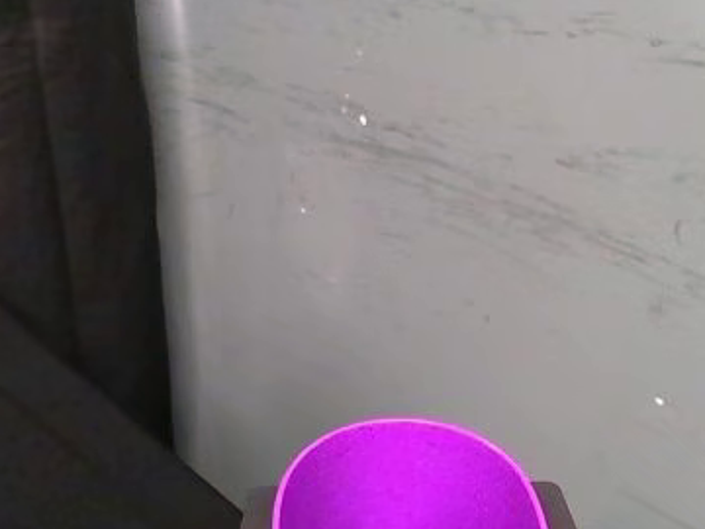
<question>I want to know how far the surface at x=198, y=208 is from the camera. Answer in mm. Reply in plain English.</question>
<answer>Estimated at 980 mm.</answer>
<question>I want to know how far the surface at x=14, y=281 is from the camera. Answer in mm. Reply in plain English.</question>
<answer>Estimated at 842 mm.</answer>
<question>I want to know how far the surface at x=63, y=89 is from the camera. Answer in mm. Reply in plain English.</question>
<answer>Estimated at 799 mm.</answer>
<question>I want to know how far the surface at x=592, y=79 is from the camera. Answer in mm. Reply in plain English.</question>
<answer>Estimated at 530 mm.</answer>
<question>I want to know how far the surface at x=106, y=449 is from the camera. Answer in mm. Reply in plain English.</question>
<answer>Estimated at 549 mm.</answer>
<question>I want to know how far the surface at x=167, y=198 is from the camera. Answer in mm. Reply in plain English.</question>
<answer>Estimated at 989 mm.</answer>
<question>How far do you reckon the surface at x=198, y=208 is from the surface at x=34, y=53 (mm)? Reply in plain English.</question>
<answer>Roughly 283 mm in a straight line.</answer>
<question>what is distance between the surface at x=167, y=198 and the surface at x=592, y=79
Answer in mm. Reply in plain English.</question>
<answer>That's roughly 612 mm.</answer>
